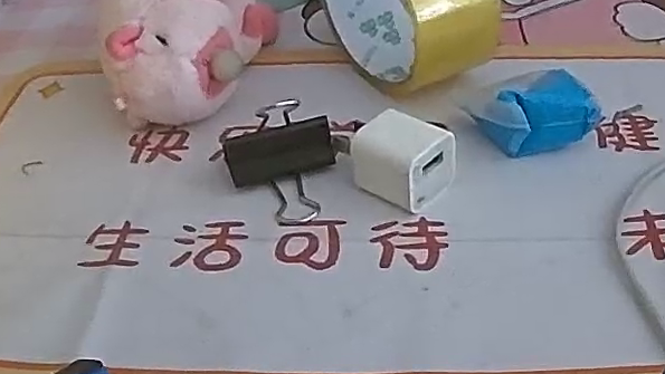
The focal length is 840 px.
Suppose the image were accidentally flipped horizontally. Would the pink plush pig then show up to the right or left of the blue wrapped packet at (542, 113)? right
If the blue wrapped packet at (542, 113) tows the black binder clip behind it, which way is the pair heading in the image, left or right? right
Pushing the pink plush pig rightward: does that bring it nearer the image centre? yes
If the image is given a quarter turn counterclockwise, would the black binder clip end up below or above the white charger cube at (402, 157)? below
